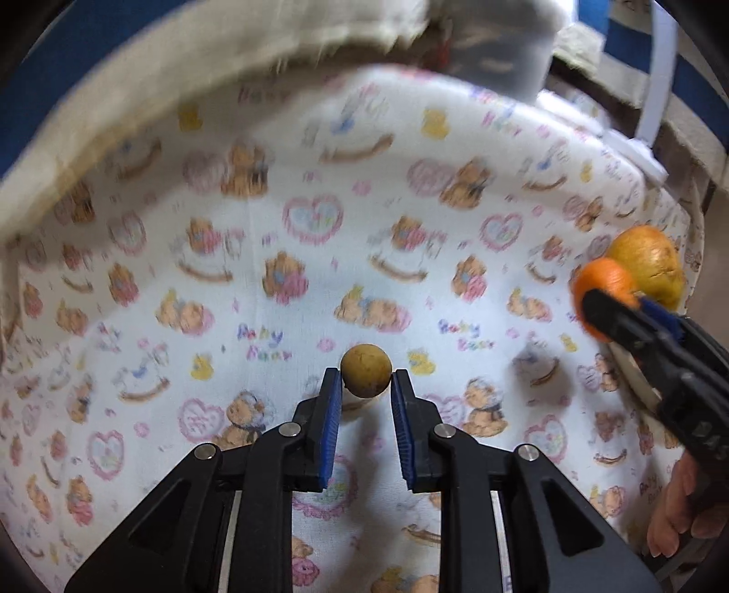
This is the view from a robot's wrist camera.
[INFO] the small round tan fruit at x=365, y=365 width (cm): 2
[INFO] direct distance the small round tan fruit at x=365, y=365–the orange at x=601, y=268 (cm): 13
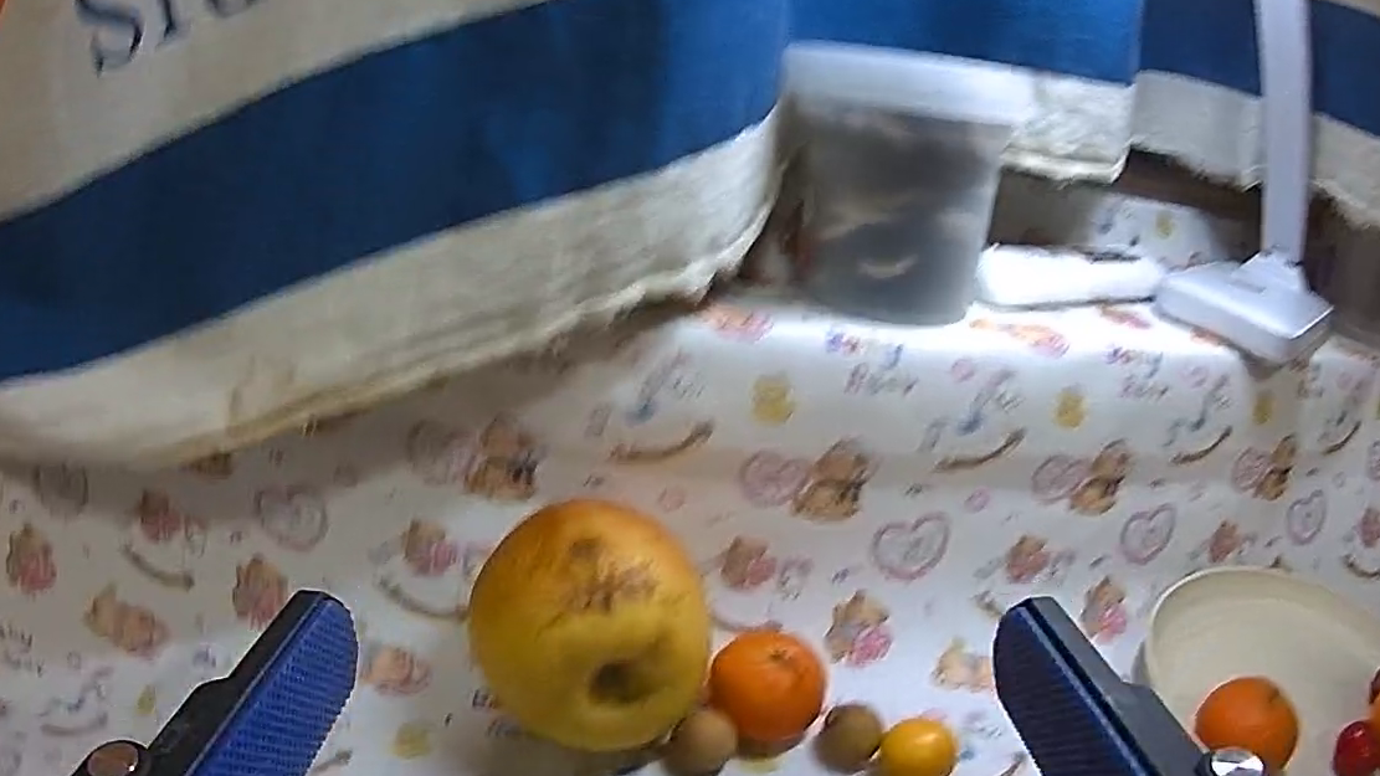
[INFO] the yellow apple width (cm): 8
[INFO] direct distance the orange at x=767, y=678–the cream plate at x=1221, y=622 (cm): 26
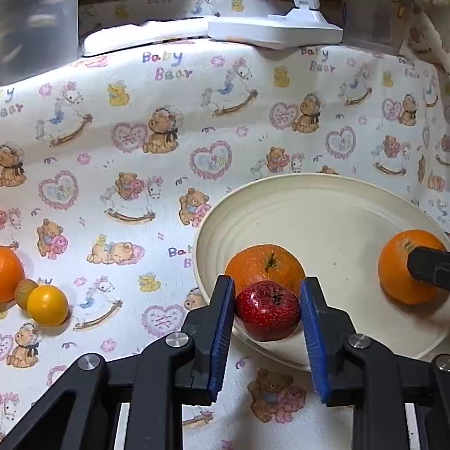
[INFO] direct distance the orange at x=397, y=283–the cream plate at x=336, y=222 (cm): 9
